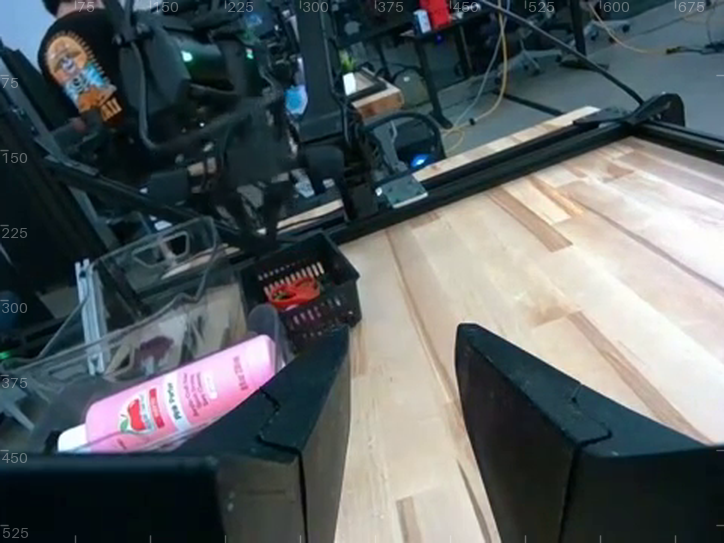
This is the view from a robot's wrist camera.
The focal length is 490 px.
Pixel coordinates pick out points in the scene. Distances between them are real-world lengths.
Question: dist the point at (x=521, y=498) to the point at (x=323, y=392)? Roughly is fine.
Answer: 3cm or so.

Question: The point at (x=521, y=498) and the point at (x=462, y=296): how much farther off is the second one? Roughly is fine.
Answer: It's 40cm farther away.

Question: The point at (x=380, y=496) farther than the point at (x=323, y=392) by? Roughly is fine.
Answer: Something like 24cm.

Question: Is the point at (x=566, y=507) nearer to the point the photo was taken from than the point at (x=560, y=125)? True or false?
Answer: True

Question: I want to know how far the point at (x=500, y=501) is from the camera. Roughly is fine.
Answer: About 8cm from the camera.

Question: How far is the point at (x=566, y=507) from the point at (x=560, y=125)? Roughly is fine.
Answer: About 76cm.

